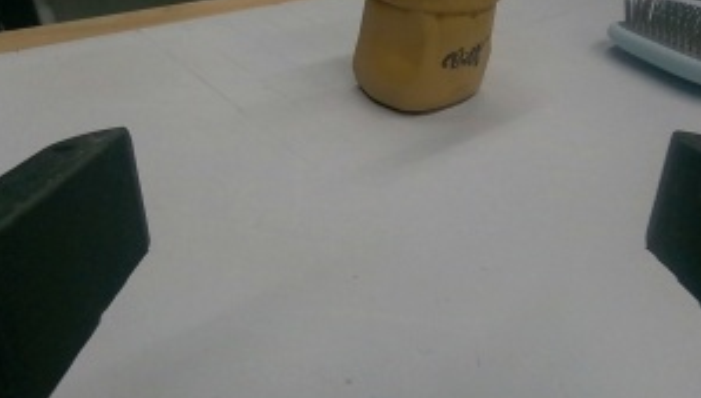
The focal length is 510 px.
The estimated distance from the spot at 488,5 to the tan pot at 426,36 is 1.7 inches.
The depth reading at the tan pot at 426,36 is 10.5 inches.
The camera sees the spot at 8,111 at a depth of 11.0 inches.
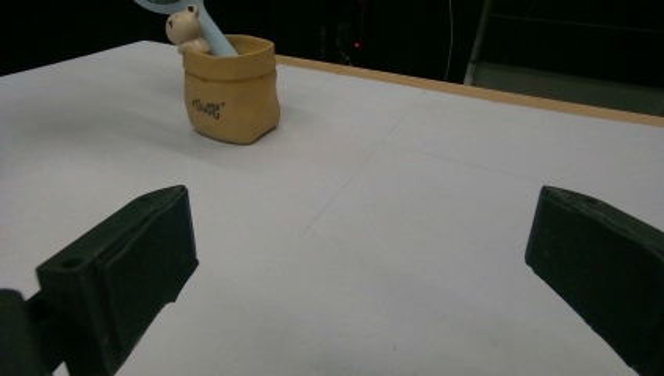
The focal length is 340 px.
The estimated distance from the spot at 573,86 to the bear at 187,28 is 63.5 inches.
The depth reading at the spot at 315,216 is 8.8 inches.
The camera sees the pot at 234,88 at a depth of 10.7 inches.
